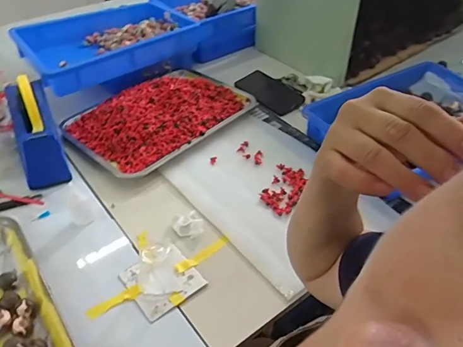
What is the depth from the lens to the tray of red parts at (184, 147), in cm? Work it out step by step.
Edge pixels: (61, 131), (256, 102)
Actual size parallel to the image plane ≈ 40.3 cm
Size in the image = √((256 − 61)² + (131 − 102)²) = 197 px
Focal length ≈ 400 px
Depth = focal length × actual size ÷ size in the image = 400 × 40.3 ÷ 197 = 81.8 cm
